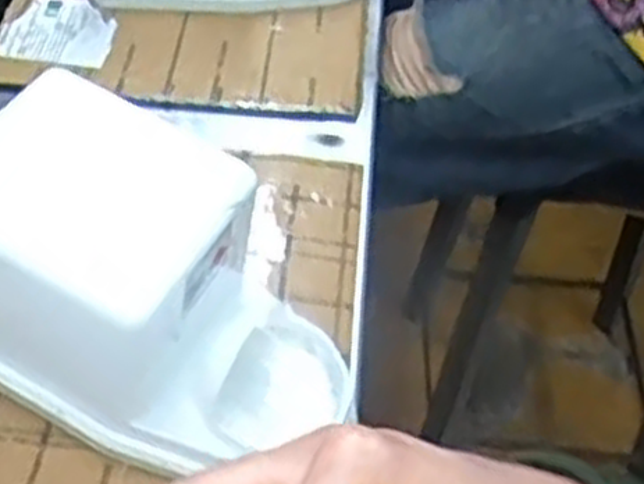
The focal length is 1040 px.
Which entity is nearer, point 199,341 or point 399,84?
point 199,341

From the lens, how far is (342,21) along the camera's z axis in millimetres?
710

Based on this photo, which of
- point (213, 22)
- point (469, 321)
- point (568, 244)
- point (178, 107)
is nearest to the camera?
point (178, 107)

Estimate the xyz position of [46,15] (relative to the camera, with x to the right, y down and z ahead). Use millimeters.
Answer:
(-189, -155, 701)

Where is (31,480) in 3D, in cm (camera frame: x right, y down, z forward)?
(-12.7, 10.4, 45.5)

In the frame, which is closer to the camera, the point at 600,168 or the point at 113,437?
the point at 113,437

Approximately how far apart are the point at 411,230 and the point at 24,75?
0.869 m

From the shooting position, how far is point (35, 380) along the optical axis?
44.9cm

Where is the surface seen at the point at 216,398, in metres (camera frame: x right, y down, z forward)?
(-0.044, 0.065, 0.438)

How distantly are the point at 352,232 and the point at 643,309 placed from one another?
997mm

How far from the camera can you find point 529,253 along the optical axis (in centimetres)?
175.6

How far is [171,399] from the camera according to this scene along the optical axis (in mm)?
432

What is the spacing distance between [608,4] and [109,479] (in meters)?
0.575

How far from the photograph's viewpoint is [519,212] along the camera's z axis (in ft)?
3.316

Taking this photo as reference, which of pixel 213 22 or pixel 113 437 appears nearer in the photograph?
pixel 113 437

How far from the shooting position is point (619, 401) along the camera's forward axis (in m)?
1.426

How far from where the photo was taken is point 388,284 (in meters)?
1.527

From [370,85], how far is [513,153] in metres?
0.277

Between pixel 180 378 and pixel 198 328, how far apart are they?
0.109ft

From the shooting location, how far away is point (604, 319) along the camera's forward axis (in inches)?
61.57

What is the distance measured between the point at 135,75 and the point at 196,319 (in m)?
0.249

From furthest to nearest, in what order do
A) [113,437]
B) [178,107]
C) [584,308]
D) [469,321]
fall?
[584,308] > [469,321] > [178,107] > [113,437]

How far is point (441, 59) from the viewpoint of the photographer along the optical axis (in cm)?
86.8
